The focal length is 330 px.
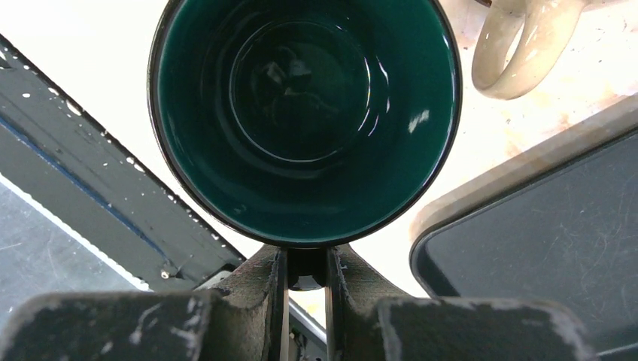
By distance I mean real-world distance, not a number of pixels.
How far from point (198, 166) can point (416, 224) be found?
208mm

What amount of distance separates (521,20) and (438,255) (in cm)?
18.7

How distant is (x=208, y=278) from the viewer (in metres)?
0.326

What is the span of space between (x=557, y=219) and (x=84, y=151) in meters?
0.393

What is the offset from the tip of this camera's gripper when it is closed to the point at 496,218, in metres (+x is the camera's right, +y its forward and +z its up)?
(0.144, 0.105, -0.008)

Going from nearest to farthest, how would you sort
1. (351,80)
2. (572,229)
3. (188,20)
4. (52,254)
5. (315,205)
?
(188,20) → (315,205) → (351,80) → (572,229) → (52,254)

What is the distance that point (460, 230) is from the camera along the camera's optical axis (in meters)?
0.263

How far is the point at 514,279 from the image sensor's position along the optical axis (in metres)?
0.279

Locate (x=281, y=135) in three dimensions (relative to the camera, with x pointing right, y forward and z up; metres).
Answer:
(-0.017, 0.149, 0.022)

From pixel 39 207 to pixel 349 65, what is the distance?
0.341 meters

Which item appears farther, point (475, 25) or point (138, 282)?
point (138, 282)

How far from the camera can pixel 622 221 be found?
0.789ft

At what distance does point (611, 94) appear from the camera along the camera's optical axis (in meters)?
0.203

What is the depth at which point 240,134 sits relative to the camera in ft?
0.466

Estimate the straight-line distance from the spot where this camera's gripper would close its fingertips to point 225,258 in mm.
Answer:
195

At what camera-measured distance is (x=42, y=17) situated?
233 mm

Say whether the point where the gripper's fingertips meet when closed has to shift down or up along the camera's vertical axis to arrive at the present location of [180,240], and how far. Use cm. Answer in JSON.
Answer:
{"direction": "down", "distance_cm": 3.5}

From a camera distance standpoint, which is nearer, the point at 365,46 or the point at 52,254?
the point at 365,46

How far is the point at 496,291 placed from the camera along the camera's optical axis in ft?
0.946

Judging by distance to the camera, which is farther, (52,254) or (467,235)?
(52,254)

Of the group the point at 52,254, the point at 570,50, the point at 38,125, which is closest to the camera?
the point at 570,50

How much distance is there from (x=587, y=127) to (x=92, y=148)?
0.381 meters

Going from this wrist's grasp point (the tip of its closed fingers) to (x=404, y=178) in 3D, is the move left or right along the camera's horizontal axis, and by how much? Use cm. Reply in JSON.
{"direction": "right", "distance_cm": 3.3}

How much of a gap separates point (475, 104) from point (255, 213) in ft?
0.586

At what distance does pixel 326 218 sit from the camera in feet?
0.373

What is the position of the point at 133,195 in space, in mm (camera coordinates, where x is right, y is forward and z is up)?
(-170, 295, -11)

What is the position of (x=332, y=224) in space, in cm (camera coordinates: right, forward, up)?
(0.5, 10.9, -1.4)
